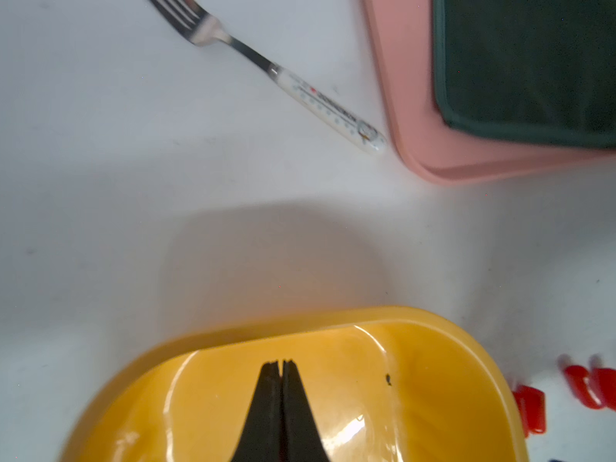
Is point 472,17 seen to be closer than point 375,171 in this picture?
No

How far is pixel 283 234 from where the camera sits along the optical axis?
0.518ft

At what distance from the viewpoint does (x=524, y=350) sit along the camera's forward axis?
186mm

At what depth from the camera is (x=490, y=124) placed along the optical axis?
19.2 cm

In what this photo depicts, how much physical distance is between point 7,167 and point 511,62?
333 millimetres

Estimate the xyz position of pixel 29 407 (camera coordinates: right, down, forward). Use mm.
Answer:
(-144, 85, 119)

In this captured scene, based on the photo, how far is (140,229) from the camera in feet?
0.459

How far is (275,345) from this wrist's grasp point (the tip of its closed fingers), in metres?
0.055

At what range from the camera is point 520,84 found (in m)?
0.200

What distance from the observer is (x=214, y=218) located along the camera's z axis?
0.491 feet

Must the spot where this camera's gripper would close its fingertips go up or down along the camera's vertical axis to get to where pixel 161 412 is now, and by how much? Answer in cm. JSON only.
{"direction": "down", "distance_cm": 4.1}

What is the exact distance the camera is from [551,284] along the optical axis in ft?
0.641

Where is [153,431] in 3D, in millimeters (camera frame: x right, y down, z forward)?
(-81, 98, 128)

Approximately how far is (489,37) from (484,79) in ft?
0.103

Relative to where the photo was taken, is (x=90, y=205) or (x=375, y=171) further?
(x=375, y=171)

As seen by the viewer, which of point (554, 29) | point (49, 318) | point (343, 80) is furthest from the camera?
point (554, 29)

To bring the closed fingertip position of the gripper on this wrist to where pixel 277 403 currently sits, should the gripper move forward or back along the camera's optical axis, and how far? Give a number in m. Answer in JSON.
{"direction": "back", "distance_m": 0.021}

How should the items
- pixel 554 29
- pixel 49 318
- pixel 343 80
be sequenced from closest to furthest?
pixel 49 318, pixel 343 80, pixel 554 29

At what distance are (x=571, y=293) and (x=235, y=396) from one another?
0.230 metres

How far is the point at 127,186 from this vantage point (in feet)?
0.461

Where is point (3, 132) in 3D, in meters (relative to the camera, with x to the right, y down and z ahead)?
(-0.175, -0.053, 0.128)

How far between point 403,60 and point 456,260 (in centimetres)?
13.0

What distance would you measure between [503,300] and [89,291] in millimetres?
254

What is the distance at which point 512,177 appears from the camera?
19.9 centimetres

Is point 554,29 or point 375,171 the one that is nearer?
point 375,171

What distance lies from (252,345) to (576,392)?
0.213 metres

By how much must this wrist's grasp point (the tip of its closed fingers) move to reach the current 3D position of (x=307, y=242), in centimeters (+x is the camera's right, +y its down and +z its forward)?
(0.9, -4.2, 6.5)
